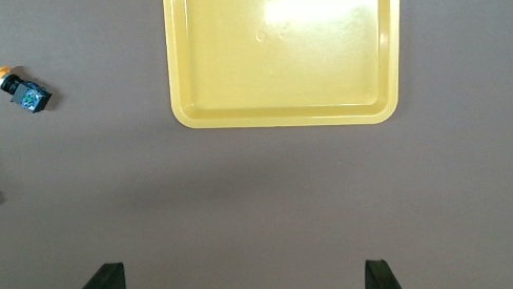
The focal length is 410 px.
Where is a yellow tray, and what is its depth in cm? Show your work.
Position in the image: (283, 24)
Edges: (166, 34), (398, 27)
Apparent size = √((398 - 166)² + (34 - 27)²) = 232 px
Physical size ≈ 33.3 cm
Distance = focal length · physical size / apparent size = 410 · 33.3 / 232 = 58.8 cm
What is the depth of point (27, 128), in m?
0.655
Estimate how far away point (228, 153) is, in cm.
64.2
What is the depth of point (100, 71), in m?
0.632
